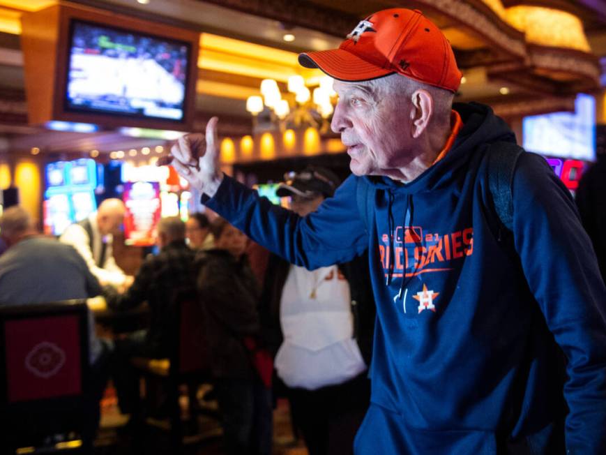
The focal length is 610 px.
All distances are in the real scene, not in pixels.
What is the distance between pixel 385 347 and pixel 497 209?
1.20 feet

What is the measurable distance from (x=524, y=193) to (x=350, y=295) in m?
1.36

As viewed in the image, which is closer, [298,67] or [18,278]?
[18,278]

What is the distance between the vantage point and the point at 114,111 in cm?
383

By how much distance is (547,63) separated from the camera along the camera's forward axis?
19.5ft

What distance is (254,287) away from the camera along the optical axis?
3.37 meters

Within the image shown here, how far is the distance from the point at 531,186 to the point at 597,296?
0.66 feet

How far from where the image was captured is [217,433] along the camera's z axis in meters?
3.88

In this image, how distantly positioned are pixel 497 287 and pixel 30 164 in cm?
1438

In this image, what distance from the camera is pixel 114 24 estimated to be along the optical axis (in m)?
3.69

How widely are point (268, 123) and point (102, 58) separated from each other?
24.2 feet

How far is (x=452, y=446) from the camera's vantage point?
3.45 ft

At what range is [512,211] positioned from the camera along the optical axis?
3.20ft

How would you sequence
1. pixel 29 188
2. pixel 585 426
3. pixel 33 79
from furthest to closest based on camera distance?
pixel 29 188 → pixel 33 79 → pixel 585 426

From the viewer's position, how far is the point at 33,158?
13.8m

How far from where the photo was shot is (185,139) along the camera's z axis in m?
1.32

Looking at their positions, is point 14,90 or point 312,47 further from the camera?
point 14,90

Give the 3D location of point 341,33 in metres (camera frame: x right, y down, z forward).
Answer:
(0.33, -1.67, 5.24)

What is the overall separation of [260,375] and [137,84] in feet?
6.60

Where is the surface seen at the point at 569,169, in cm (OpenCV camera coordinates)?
(206, -45, 470)

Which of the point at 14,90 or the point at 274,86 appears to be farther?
the point at 14,90

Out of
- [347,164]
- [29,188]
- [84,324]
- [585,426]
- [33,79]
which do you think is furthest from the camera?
[29,188]

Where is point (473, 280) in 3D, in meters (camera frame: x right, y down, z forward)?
(0.28, 0.09, 1.01)
